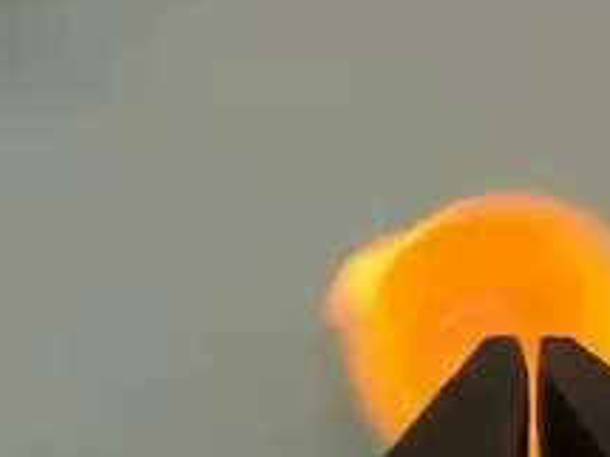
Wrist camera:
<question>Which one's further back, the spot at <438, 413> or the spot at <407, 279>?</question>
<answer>the spot at <407, 279></answer>
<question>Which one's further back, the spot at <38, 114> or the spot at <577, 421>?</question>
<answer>the spot at <38, 114></answer>
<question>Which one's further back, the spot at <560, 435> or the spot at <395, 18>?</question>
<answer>the spot at <395, 18></answer>
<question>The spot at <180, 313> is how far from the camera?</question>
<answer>27.3cm</answer>
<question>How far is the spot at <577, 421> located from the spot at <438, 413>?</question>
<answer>1.2cm</answer>
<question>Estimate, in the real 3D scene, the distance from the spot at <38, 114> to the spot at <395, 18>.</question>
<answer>11.9cm</answer>
